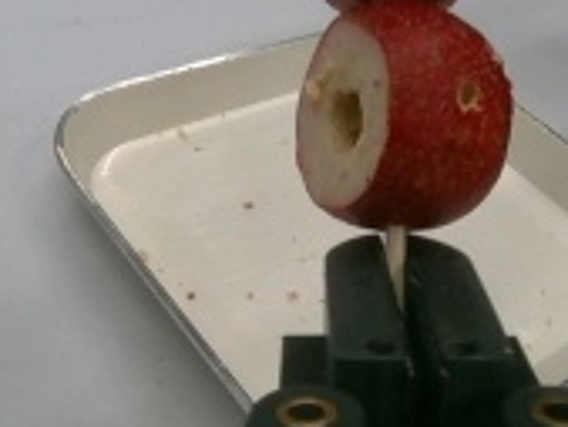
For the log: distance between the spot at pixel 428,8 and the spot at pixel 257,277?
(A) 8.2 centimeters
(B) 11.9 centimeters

(B) 11.9 centimeters

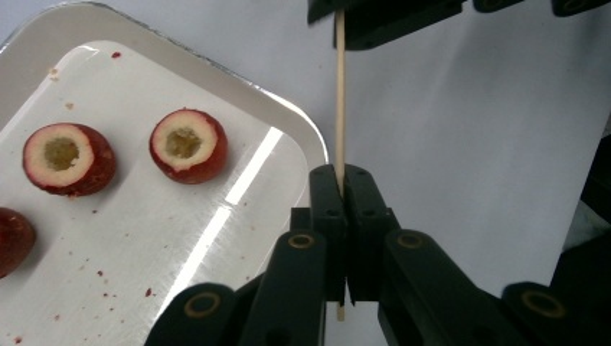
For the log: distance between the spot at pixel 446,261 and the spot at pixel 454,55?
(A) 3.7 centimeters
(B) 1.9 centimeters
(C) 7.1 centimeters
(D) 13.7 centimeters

(D) 13.7 centimeters

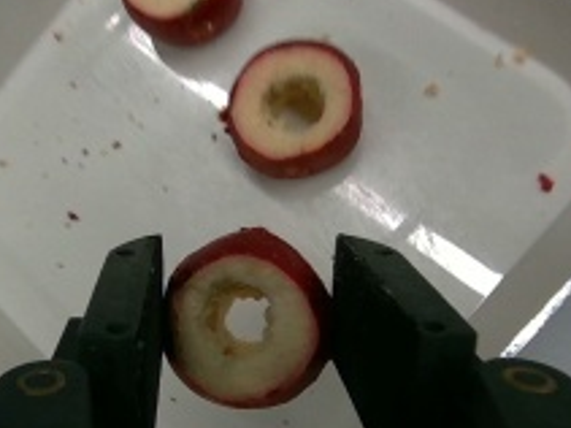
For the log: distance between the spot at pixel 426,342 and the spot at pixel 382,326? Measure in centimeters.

1.1 centimeters

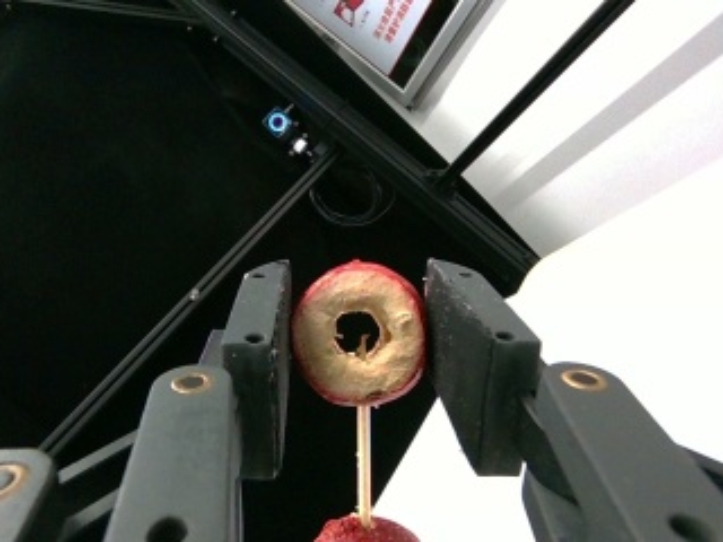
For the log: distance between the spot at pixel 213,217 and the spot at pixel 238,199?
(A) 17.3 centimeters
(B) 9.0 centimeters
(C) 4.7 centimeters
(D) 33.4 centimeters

(B) 9.0 centimeters

